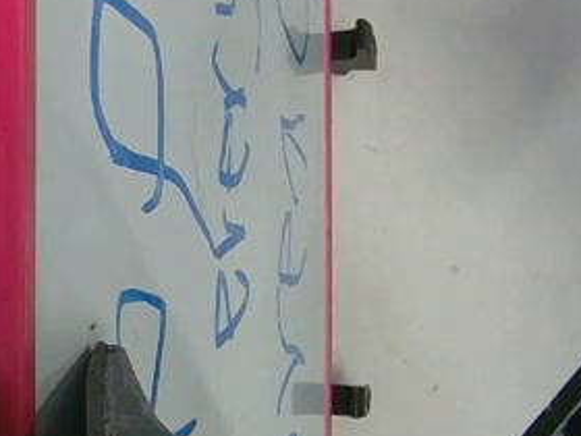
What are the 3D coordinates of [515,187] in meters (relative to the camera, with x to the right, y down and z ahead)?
(0.108, -0.014, 0.492)

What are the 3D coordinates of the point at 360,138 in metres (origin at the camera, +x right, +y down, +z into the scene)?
(0.029, -0.036, 0.433)

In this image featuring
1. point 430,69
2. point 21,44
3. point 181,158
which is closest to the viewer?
point 21,44

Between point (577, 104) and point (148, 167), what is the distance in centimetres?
39.7

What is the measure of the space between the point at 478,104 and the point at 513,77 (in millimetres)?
29

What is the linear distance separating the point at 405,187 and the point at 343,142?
0.136 ft

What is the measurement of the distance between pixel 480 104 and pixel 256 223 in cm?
25.4

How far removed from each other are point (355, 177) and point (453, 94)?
74mm

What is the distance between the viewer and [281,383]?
0.282m

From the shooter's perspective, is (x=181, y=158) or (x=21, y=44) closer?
(x=21, y=44)

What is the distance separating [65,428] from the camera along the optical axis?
0.128 meters

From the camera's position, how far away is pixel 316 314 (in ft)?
1.125

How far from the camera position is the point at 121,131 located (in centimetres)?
15.7

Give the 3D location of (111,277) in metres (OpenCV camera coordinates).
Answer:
(-0.030, 0.010, 0.149)

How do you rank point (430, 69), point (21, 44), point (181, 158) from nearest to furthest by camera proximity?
point (21, 44), point (181, 158), point (430, 69)

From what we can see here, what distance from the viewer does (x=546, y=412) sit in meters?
0.498

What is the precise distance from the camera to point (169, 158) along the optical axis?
183mm

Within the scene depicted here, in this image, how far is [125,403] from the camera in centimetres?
10.8

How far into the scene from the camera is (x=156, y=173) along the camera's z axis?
0.175m

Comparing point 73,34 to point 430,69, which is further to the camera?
point 430,69

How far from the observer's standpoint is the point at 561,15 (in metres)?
0.520

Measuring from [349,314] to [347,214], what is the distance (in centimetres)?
4.5

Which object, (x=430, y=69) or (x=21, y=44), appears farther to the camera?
(x=430, y=69)
